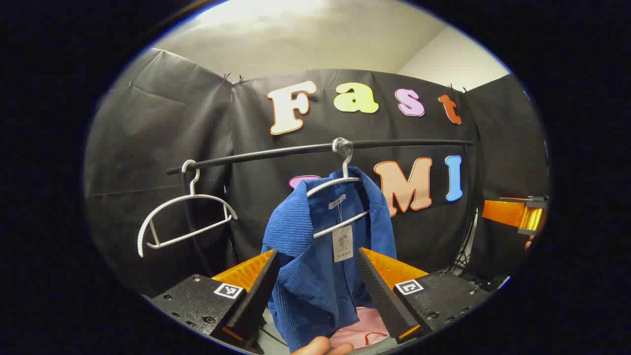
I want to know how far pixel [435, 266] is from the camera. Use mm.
Roughly 568 mm.
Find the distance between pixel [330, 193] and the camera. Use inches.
Depth: 10.9 in.
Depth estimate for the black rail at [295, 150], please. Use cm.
29.4 cm or so.
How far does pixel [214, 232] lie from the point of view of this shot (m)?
Close to 0.557 m.
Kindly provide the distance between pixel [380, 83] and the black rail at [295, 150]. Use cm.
I get 80.0 cm.
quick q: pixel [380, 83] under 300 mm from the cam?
no
